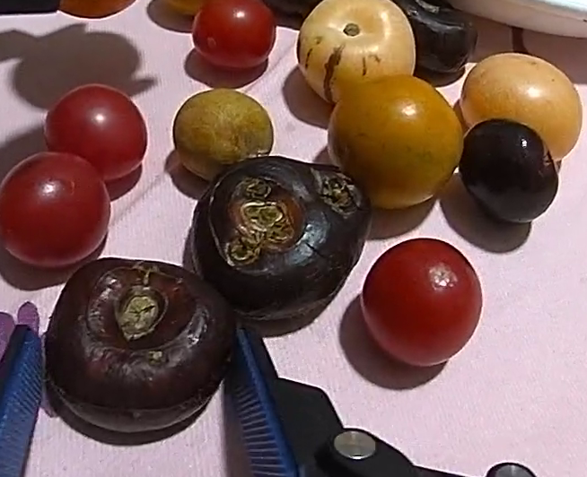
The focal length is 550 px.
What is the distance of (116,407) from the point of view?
105mm

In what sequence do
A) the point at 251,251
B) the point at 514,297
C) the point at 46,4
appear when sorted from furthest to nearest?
the point at 514,297 → the point at 251,251 → the point at 46,4

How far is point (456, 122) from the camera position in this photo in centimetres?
14.9

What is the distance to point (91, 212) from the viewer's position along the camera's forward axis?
12.9cm

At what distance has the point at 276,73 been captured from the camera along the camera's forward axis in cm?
19.3

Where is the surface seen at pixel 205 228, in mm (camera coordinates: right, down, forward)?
(-21, -2, 133)

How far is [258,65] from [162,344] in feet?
0.394

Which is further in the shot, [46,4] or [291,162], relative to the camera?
[291,162]

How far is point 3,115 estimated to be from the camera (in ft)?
0.556

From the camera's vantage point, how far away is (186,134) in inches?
5.94

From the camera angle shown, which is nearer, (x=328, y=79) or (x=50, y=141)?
(x=50, y=141)

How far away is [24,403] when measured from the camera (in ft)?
0.314

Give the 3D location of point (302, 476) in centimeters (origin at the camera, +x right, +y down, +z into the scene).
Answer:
(0.3, 3.6, 7.9)

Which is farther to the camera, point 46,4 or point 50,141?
point 50,141

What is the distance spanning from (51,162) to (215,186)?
0.139 ft

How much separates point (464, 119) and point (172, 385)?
0.131 meters

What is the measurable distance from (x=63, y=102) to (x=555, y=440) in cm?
16.5

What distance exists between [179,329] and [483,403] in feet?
0.260

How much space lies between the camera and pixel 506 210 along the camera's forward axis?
151mm

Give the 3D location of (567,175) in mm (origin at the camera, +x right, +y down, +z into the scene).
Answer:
(100, -20, 180)

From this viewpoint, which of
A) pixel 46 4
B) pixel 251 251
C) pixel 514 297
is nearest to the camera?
pixel 46 4

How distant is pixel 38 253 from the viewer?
0.403ft

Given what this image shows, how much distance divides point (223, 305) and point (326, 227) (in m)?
0.031
